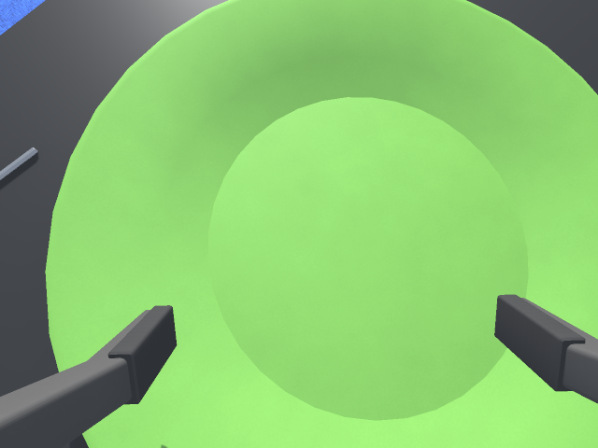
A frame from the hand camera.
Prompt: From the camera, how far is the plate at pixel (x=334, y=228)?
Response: Around 16.2 cm

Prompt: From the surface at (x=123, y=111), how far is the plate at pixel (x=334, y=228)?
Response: Around 10.6 cm

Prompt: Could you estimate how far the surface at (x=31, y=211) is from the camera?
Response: Around 15.5 cm

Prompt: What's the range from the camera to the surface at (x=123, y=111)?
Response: Around 14.8 cm

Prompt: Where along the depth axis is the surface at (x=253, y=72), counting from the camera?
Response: Around 17.0 cm

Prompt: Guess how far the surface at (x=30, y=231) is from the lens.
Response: Around 15.3 cm

